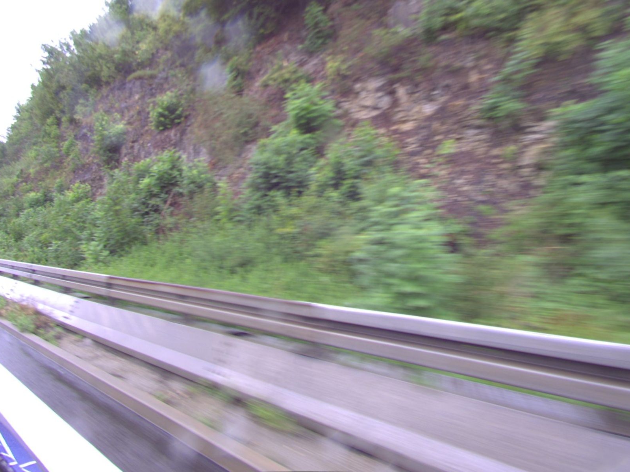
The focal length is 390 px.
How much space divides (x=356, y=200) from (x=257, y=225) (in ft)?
8.30

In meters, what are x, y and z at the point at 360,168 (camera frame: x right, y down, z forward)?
(0.96, -1.42, 8.43)

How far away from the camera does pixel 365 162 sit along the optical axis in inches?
342

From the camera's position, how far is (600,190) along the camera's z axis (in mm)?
5081

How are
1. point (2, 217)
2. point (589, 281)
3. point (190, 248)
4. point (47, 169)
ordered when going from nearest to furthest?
point (589, 281)
point (190, 248)
point (2, 217)
point (47, 169)

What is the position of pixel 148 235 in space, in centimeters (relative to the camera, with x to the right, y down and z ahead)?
(-513, -3, 1196)

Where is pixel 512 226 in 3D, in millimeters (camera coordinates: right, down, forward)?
(2812, -127, 5652)

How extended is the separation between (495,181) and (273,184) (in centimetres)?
496

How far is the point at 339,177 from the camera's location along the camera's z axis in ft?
29.4

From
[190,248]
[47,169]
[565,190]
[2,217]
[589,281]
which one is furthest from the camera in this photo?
[47,169]

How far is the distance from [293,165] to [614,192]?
6.45 m

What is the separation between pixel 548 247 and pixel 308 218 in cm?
390

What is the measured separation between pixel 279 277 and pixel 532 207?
4050 millimetres

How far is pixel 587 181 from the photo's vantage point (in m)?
6.34

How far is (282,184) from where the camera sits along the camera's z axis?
392 inches

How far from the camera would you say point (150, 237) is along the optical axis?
1265 centimetres

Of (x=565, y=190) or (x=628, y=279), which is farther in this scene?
(x=565, y=190)

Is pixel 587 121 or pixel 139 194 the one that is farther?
pixel 139 194

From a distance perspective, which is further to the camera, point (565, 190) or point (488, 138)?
point (488, 138)

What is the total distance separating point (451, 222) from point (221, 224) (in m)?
5.12

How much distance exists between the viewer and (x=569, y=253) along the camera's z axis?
558 cm

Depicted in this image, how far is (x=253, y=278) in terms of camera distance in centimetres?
689

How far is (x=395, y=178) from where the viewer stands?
7603 mm
